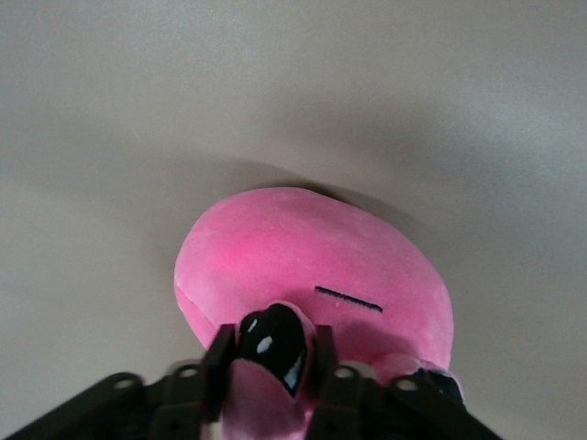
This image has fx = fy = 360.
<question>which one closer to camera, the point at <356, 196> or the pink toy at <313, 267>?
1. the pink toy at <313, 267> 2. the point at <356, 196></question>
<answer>1</answer>
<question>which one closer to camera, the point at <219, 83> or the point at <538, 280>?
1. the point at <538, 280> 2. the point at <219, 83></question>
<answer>2</answer>
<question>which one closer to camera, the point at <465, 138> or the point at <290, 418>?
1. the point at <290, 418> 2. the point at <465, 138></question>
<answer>1</answer>
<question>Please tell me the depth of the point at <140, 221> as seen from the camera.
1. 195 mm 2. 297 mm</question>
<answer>2</answer>
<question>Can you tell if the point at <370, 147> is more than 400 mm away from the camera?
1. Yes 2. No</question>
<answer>2</answer>
